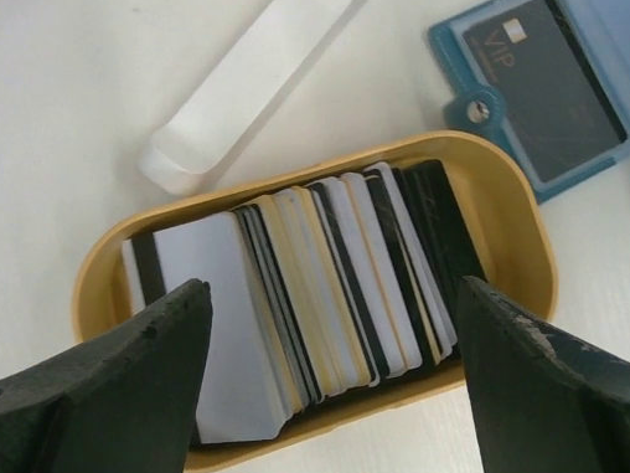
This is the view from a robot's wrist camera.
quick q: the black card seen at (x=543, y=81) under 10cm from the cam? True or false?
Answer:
False
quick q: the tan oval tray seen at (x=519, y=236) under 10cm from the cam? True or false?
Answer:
False
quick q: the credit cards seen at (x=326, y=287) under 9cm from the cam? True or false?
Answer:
False
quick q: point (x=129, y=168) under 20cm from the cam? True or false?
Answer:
False
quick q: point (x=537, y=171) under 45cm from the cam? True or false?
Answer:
True
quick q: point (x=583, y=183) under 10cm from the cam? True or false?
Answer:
False
